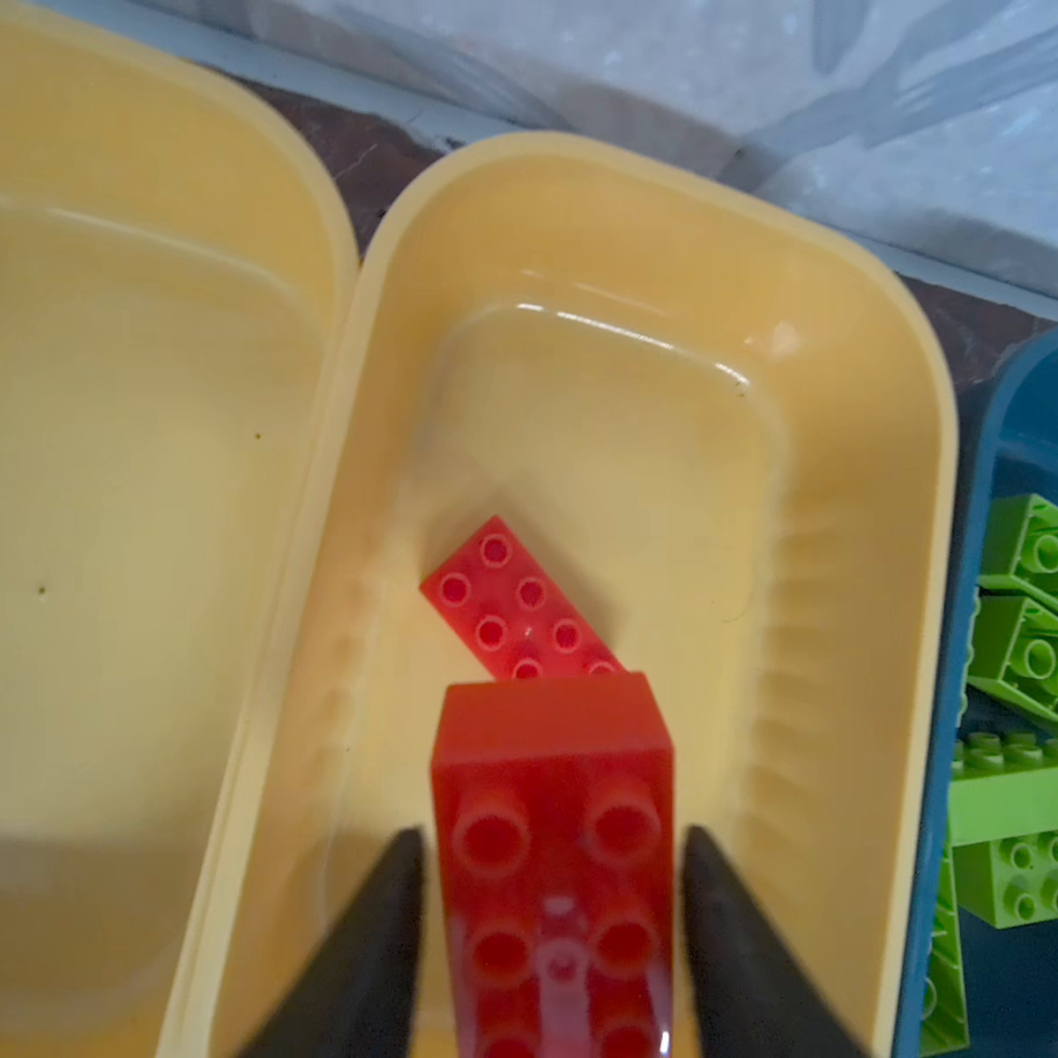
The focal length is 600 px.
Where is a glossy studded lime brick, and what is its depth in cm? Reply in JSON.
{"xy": [1039, 663], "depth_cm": 21.8}
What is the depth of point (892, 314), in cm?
16.7
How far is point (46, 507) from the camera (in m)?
0.176
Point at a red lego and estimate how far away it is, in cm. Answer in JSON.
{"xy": [550, 762], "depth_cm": 7.7}
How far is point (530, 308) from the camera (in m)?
0.202
